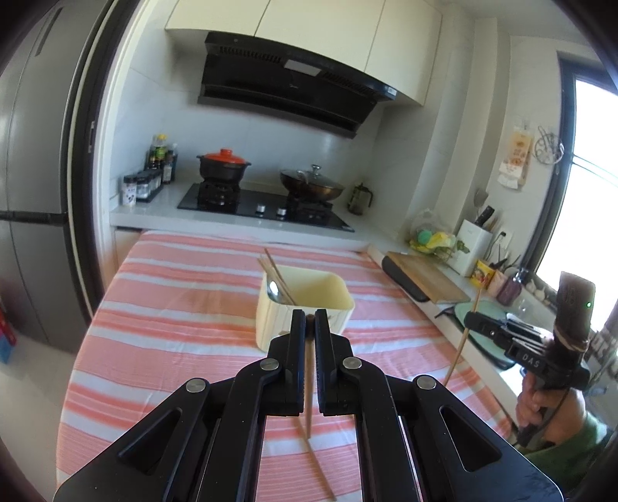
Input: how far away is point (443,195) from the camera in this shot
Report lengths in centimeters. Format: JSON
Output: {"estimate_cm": 107.1}
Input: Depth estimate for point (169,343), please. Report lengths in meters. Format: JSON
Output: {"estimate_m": 0.359}
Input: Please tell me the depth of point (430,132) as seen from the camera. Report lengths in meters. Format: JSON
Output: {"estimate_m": 0.930}
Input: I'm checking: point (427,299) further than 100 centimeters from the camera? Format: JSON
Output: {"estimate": false}
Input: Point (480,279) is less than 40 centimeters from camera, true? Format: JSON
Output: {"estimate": false}
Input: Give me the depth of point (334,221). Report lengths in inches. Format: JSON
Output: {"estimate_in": 43.9}
